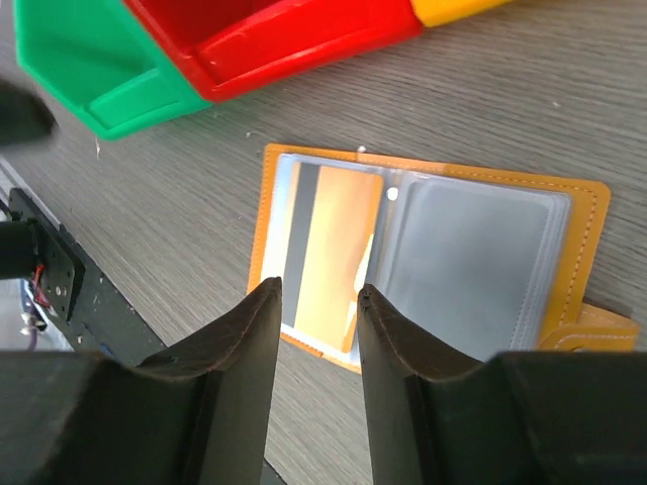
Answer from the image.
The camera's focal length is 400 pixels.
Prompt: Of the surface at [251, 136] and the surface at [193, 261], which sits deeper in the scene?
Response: The surface at [193, 261]

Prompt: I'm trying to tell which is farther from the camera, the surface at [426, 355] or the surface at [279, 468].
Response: The surface at [279, 468]

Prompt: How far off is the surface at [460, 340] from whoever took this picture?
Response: 6.4 inches

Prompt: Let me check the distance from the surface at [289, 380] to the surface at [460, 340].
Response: 4.1 inches

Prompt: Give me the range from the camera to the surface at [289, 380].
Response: 8.8 inches

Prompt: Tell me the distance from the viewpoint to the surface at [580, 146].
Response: 5.4 inches

